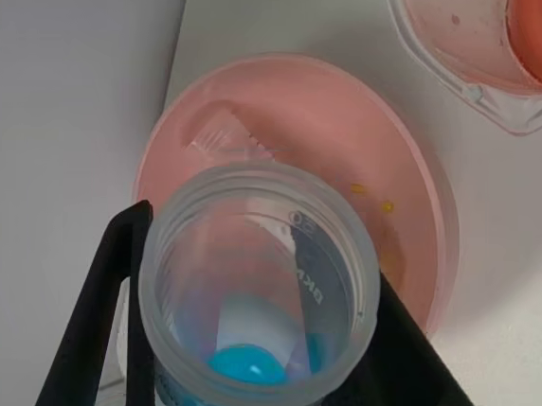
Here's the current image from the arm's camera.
(1) How far away does the surface at [21, 355] sit from the point where this was shot?
Solution: 0.348 m
(2) Order the surface at [400, 326] and the surface at [143, 29] by distance to the camera: which is closest?
Solution: the surface at [400, 326]
(3) Of the surface at [476, 350] and the surface at [92, 237], which sits deeper in the scene?
Solution: the surface at [92, 237]
(4) Are the camera and the surface at [463, 107] separated by more than 0.5 m?
Solution: no
(5) distance camera the surface at [414, 3]
Solution: 0.186 m
